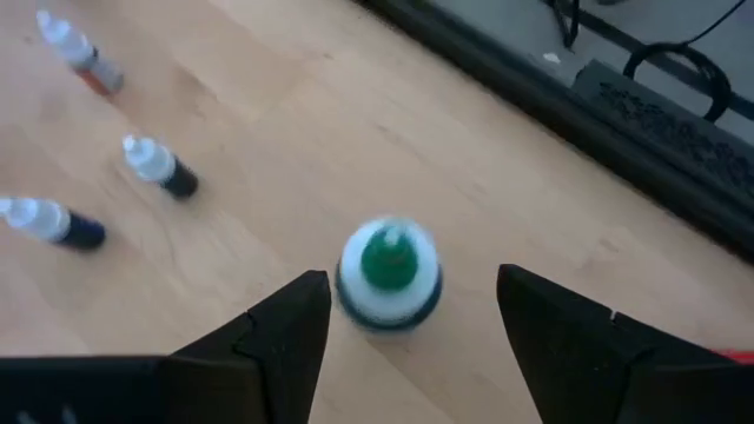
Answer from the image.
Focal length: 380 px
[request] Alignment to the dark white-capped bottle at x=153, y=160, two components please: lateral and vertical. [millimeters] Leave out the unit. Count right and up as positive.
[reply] [-122, 15]
